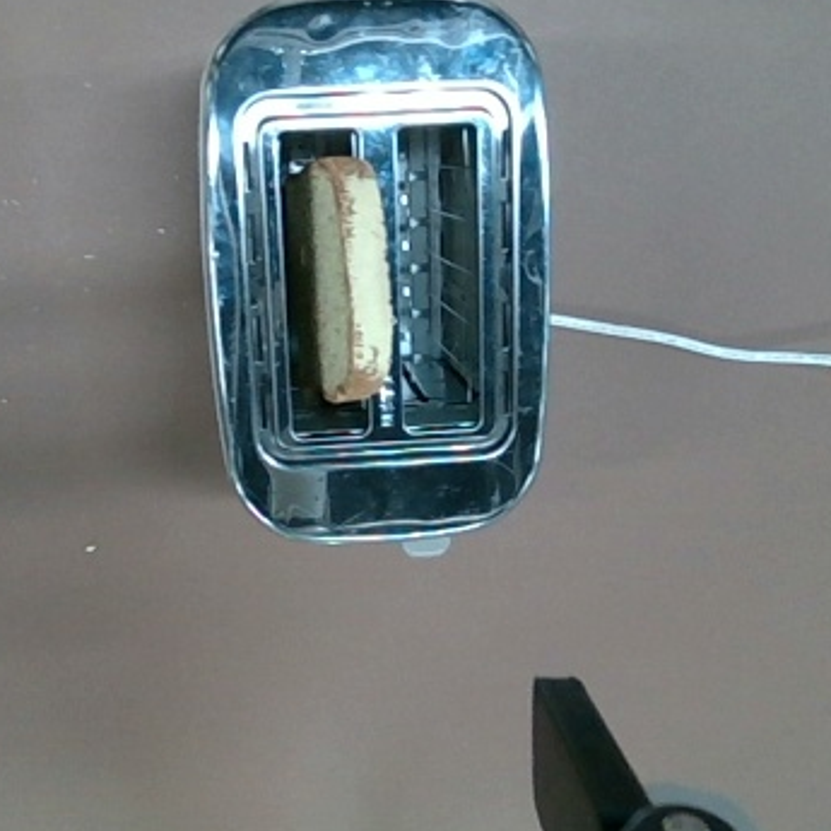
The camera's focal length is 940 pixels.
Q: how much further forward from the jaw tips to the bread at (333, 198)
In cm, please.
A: 22.5
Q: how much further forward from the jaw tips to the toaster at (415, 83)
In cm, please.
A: 25.2
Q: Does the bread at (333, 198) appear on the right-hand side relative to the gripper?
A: yep
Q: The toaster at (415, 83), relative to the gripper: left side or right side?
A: right
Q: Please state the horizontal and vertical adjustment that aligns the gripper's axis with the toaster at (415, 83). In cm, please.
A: 5.3 to the right, 14.9 up
